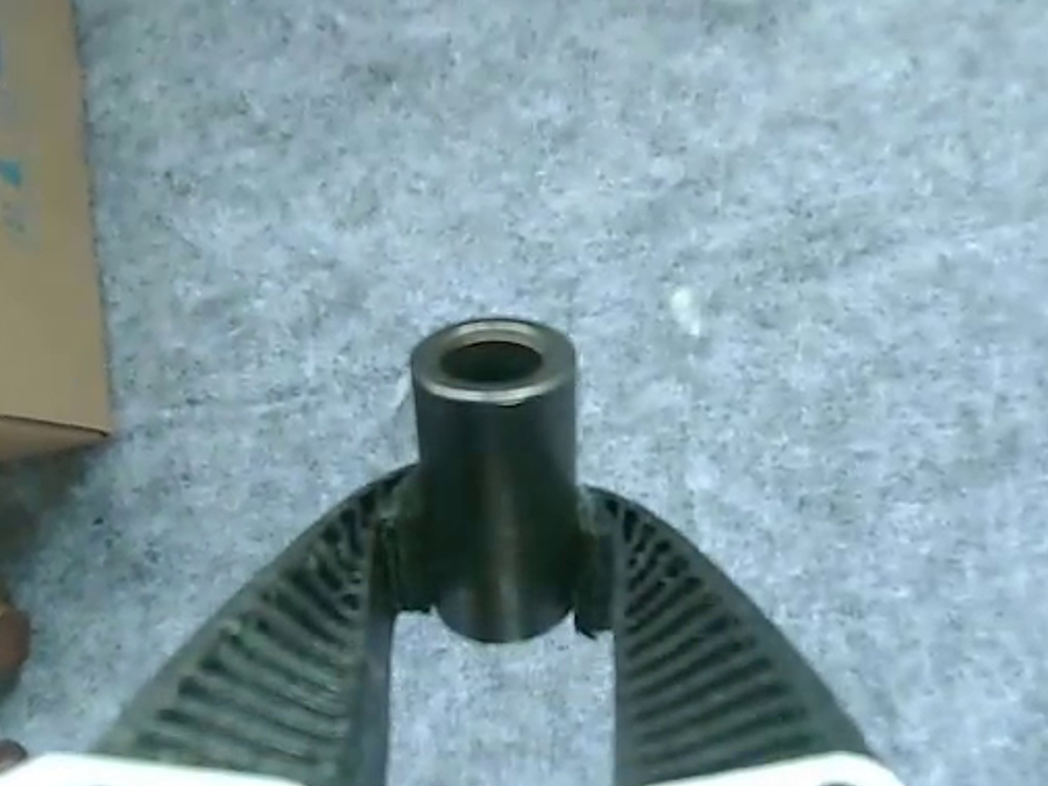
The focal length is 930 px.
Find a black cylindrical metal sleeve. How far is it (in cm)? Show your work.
Position in the image: (472, 485)
Edge pixels: (492, 319), (503, 639)
Size in pixels = √((503 - 492)² + (639 - 319)²) = 320 px
Actual size ≈ 3.9 cm
Distance = focal length × actual size / size in pixels = 930 × 3.9 / 320 = 11.3 cm
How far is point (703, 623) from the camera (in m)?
0.097
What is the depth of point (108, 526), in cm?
17.9
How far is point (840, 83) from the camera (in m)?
0.178
